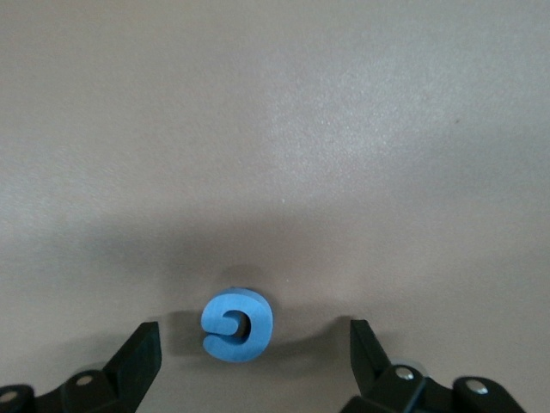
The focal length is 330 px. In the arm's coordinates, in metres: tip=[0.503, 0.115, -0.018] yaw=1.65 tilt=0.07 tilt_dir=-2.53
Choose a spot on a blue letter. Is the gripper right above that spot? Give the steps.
Blue letter: pixel (236, 324)
Where the gripper would land: (255, 329)
Offset right in the image ≈ -0.006 m
Offset up in the image ≈ 0.009 m
Image right, in the arm's axes = (cos(yaw), sin(yaw)) = (cos(1.65), sin(1.65)) = (-0.079, 0.997)
Image up, in the arm's axes = (-sin(yaw), cos(yaw)) = (-0.997, -0.079)
Move = offset right * image right + offset up * image up = -0.006 * (-0.079, 0.997) + 0.009 * (-0.997, -0.079) = (-0.008, -0.007) m
New position = tip + move = (0.503, 0.115) + (-0.008, -0.007) = (0.495, 0.108) m
Distance to move = sqrt((-0.008)^2 + (-0.007)^2) = 0.011 m
Lined up (within 0.02 m)? 0.011 < 0.02, so yes
